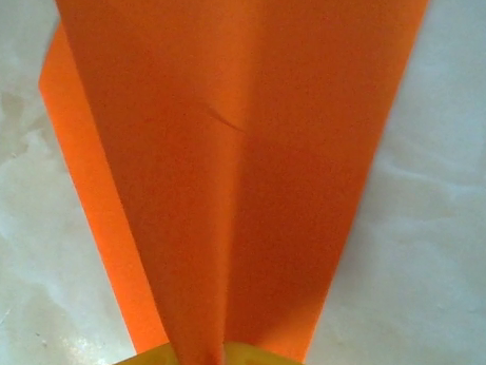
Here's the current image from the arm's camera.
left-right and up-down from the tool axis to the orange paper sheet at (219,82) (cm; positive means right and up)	[0.3, 5.5]
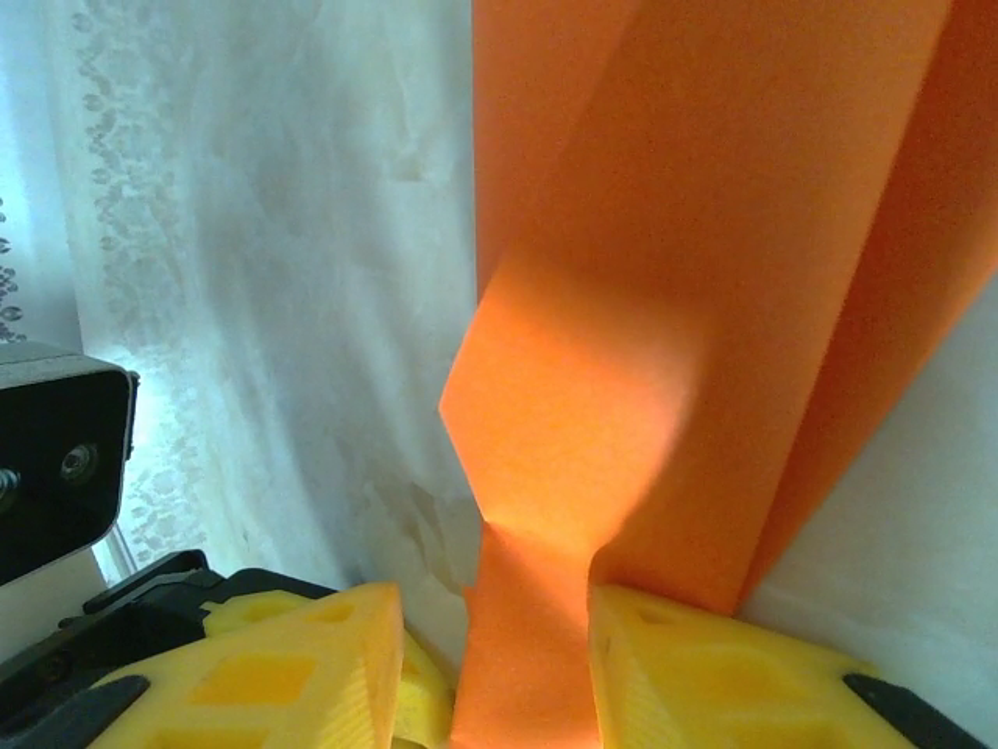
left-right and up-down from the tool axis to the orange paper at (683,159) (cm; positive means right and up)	[2.0, 6.5]
